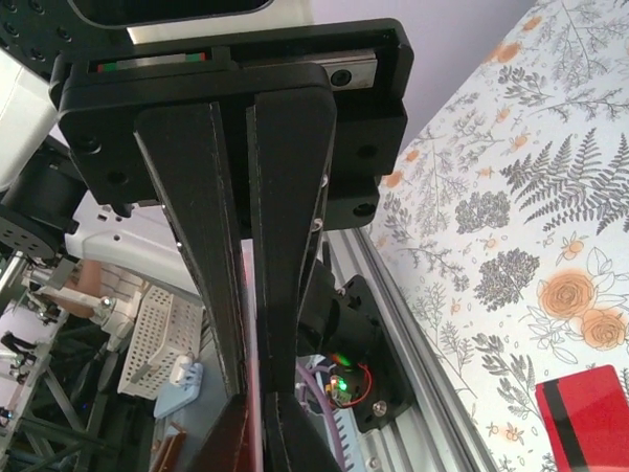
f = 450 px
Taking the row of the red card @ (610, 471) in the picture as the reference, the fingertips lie above it.
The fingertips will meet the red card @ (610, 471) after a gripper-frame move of 21.5 cm right, 17.1 cm down and 12.8 cm forward.
